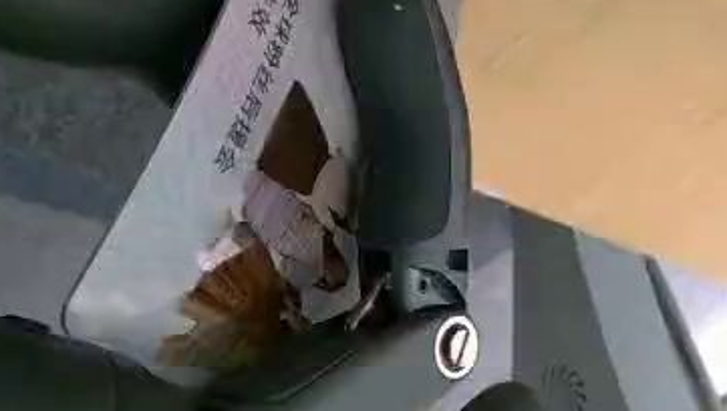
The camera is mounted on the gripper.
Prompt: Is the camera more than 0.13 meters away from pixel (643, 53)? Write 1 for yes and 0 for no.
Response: 1

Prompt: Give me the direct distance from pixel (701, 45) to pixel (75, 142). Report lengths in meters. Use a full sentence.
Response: A straight line from pixel (701, 45) to pixel (75, 142) would be 1.226 meters long.

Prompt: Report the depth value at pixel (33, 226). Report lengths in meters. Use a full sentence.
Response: Seen from the camera, pixel (33, 226) lies at a depth of 1.508 meters.

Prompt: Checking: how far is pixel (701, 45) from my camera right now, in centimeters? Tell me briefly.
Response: The distance from the camera to pixel (701, 45) is 26.9 centimeters.

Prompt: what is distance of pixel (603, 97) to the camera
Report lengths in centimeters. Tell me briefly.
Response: In camera coordinates, pixel (603, 97) has a depth of 28.1 centimeters.

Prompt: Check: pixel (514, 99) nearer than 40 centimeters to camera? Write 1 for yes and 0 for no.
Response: 1

